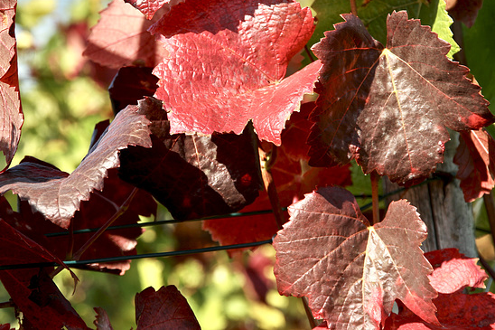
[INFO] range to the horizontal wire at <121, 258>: 0.550 m
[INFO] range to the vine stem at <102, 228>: 0.563 m
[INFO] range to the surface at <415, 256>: 0.485 m
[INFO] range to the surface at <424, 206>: 0.645 m
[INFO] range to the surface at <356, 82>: 0.502 m
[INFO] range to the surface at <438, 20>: 0.556 m
